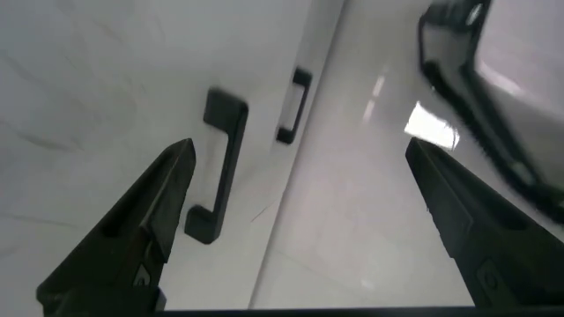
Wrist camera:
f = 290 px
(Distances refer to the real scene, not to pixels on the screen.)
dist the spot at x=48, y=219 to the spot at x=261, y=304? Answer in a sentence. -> The estimated distance from the spot at x=261, y=304 to the spot at x=48, y=219 is 74.5 centimeters.
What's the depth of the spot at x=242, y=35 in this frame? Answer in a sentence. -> Along the camera's viewing axis, the spot at x=242, y=35 is 22.7 centimeters out.
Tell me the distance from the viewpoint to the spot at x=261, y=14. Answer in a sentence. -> The image puts the spot at x=261, y=14 at a depth of 23.7 centimeters.
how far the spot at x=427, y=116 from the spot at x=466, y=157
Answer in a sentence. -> From the spot at x=427, y=116 to the spot at x=466, y=157 it is 9.9 centimeters.
